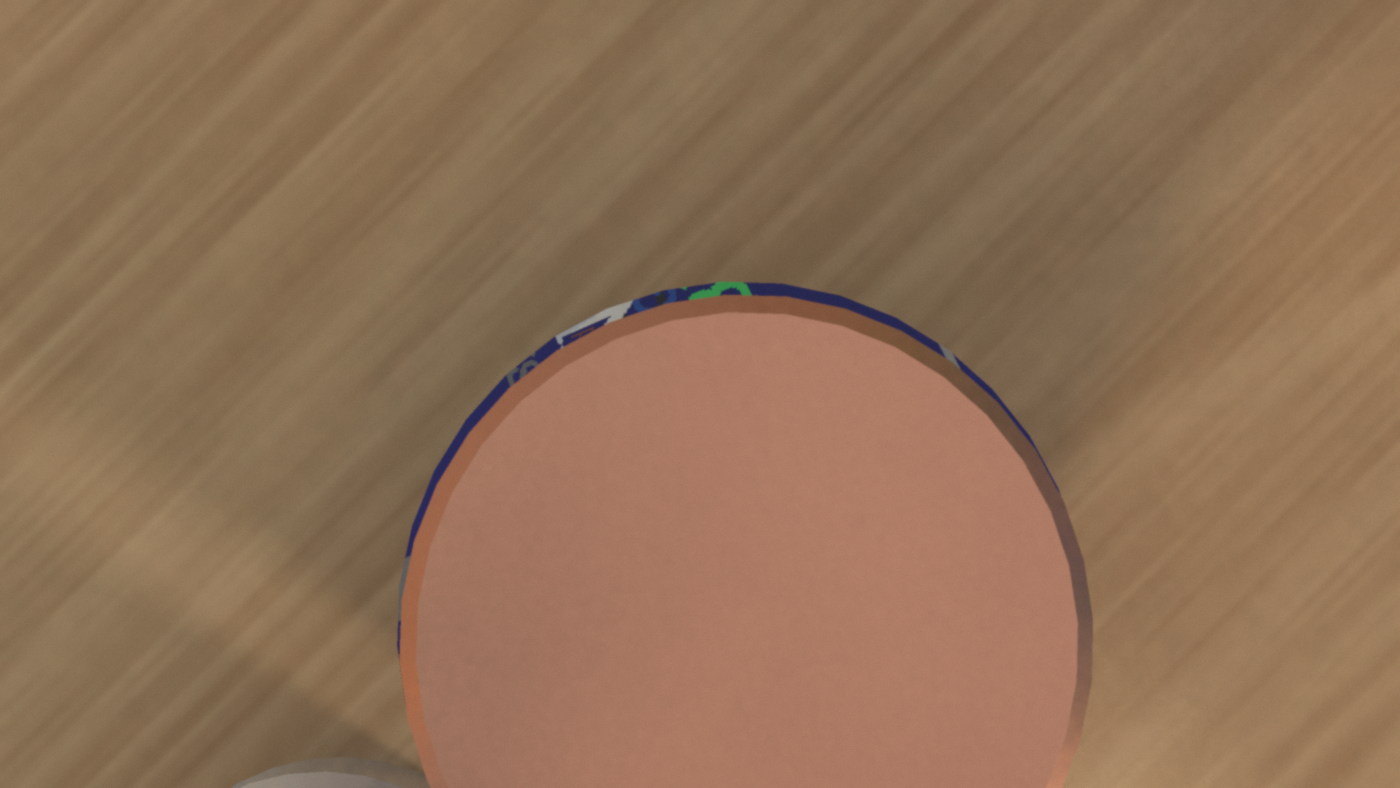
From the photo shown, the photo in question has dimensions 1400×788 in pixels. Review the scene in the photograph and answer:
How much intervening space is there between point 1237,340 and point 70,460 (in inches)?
7.48

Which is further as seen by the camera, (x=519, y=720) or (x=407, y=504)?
(x=407, y=504)

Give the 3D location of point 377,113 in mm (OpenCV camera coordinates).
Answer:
(-53, -46, 305)

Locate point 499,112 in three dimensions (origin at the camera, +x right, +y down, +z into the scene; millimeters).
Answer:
(-33, -46, 305)

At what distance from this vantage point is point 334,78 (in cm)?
30.5

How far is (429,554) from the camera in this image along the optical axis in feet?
0.63

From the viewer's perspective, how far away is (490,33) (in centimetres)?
30.5

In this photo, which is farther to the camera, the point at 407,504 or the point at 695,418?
the point at 407,504

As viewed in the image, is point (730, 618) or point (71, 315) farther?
point (71, 315)

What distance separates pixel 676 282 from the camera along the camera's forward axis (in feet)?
1.00

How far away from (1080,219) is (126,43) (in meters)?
0.16

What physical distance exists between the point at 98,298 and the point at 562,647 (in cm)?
14.6

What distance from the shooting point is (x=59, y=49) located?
0.30m

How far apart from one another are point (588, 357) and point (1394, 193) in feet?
0.56

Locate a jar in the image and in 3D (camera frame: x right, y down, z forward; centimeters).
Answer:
(744, 563), at (0.5, 1.7, 19.2)

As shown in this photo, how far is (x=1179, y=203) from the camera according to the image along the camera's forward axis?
304mm

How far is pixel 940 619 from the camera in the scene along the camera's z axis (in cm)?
19.2

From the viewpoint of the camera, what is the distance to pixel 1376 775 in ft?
0.99
